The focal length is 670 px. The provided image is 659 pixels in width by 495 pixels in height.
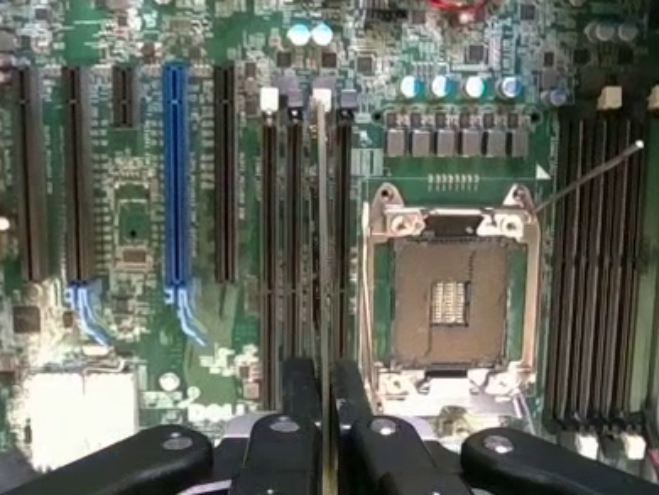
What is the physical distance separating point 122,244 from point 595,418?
0.723 ft

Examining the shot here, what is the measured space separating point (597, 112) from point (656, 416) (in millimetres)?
138

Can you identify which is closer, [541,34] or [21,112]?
[21,112]

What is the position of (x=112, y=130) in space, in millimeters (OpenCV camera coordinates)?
(-91, -49, 269)

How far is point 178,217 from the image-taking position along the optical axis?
271mm

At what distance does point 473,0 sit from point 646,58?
0.077 m

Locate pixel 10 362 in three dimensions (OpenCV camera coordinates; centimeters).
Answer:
(-13.8, 5.0, 28.0)

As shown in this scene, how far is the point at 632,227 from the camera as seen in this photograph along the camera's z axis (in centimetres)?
29.7

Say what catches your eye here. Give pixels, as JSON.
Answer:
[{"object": "ram", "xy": [325, 217]}]

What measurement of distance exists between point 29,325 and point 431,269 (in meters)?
0.175

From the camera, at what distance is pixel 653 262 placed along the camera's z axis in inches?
11.93

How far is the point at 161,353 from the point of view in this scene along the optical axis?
28.8 cm

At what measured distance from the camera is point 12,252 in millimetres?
273

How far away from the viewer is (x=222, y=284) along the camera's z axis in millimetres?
282

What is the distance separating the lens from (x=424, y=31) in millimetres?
275

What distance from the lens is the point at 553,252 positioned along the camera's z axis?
0.977 ft

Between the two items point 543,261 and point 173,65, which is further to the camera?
point 543,261
